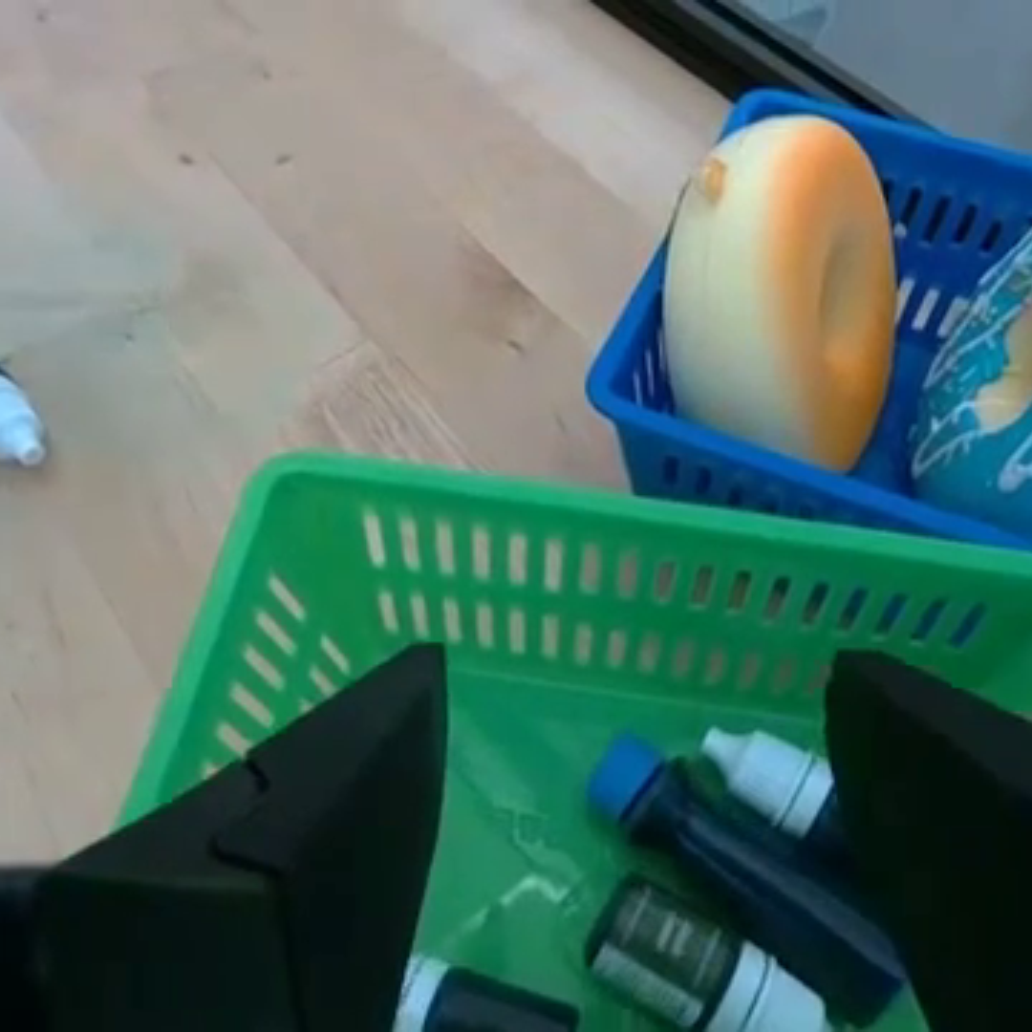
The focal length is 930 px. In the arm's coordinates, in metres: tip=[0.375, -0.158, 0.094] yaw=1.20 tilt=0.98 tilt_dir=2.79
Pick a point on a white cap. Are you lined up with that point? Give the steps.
White cap: at (778, 778)
Where the gripper would land if it went straight down: (606, 882)
Error right in the image ≈ 0.032 m
Error up in the image ≈ 0.015 m
Image right, in the arm's axes = (cos(yaw), sin(yaw)) = (cos(1.20), sin(1.20)) = (0.362, 0.932)
Image up, in the arm's axes = (-sin(yaw), cos(yaw)) = (-0.932, 0.362)
Move = error right × image right + error up × image up = 0.032 × (0.362, 0.932) + 0.015 × (-0.932, 0.362) = (-0.002, 0.035) m
Target = tip + move = (0.375, -0.158) + (-0.002, 0.035) = (0.373, -0.123) m
Distance to move = √((-0.002)² + 0.035²) = 0.035 m
Lined up (within 0.02 m)? 0.035 ≥ 0.02, so no
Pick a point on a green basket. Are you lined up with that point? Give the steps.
Green basket: at (632, 614)
Where the gripper would land if it went straight down: (606, 882)
Error right in the image ≈ 0.005 m
Error up in the image ≈ 0.044 m
Image right, in the arm's axes = (cos(yaw), sin(yaw)) = (cos(1.20), sin(1.20)) = (0.362, 0.932)
Image up, in the arm's axes = (-sin(yaw), cos(yaw)) = (-0.932, 0.362)
Move = error right × image right + error up × image up = 0.005 × (0.362, 0.932) + 0.044 × (-0.932, 0.362) = (-0.039, 0.021) m
Target = tip + move = (0.375, -0.158) + (-0.039, 0.021) = (0.336, -0.137) m
Distance to move = √((-0.039)² + 0.021²) = 0.044 m
Lined up (within 0.02 m)? 0.044 ≥ 0.02, so no
